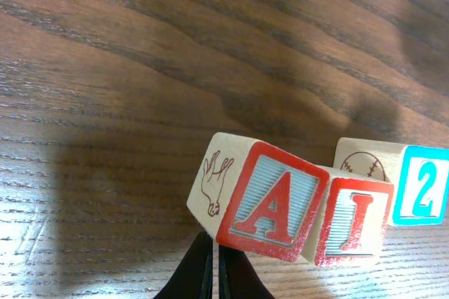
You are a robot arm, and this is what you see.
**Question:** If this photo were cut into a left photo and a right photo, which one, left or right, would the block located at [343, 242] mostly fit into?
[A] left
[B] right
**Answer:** B

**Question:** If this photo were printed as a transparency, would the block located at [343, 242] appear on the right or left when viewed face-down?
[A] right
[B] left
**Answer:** B

